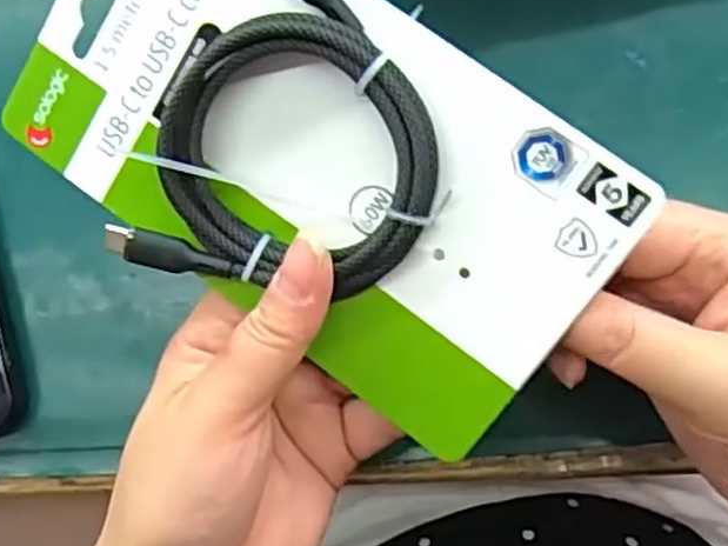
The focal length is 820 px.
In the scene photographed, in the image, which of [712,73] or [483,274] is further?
[712,73]

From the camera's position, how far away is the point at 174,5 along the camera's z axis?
236mm

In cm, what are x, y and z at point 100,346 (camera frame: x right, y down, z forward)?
(-10.5, 2.9, 32.4)

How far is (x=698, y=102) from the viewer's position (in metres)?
0.308

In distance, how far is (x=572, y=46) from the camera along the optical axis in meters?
0.314

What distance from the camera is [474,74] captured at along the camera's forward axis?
22.1cm

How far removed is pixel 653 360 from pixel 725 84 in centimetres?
13.9

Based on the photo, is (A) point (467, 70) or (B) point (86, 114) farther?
(B) point (86, 114)

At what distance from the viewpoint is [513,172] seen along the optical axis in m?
0.224

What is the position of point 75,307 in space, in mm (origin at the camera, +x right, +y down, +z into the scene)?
(-116, 14, 326)

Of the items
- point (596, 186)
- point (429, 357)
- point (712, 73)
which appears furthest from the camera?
point (712, 73)

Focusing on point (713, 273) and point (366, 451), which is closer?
point (713, 273)

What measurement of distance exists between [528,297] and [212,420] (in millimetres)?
94

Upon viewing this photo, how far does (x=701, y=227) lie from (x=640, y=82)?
0.325 ft

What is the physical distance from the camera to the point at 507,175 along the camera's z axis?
225 mm

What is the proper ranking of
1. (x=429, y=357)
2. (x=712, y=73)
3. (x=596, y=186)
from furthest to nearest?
(x=712, y=73), (x=429, y=357), (x=596, y=186)

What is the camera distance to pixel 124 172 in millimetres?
254

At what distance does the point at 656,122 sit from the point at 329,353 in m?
0.156

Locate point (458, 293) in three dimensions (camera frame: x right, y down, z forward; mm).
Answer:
(27, 6, 236)

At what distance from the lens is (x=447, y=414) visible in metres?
0.245

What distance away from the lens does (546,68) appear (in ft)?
1.026

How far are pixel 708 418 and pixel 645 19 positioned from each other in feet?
0.538

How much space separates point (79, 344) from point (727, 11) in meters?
0.282
